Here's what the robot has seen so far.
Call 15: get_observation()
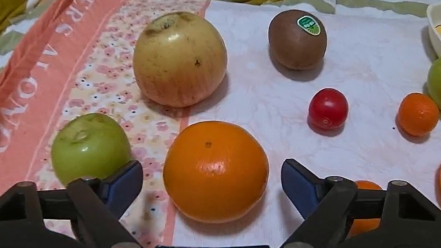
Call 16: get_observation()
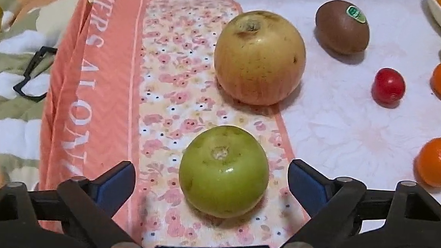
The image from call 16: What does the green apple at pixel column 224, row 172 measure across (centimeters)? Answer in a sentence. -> In reality, the green apple at pixel column 224, row 172 is 5.0 centimetres wide.
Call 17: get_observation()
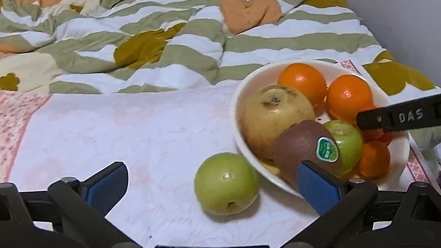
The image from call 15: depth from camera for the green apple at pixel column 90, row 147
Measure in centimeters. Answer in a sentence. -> The camera's distance to the green apple at pixel column 90, row 147 comes out to 15.2 centimetres.
